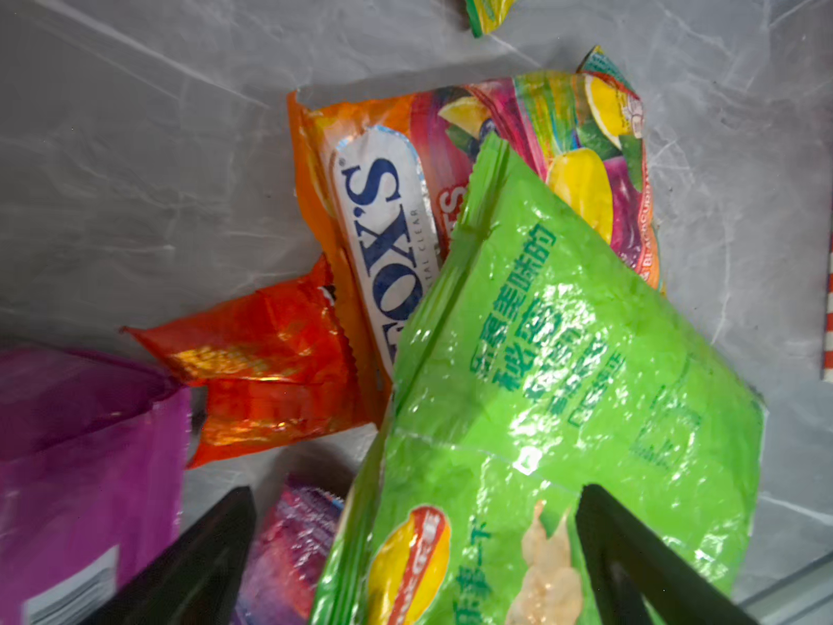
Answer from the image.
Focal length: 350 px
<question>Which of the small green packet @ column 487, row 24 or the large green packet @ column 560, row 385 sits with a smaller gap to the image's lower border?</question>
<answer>The large green packet.</answer>
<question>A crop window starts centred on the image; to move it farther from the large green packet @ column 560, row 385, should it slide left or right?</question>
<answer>Left.</answer>
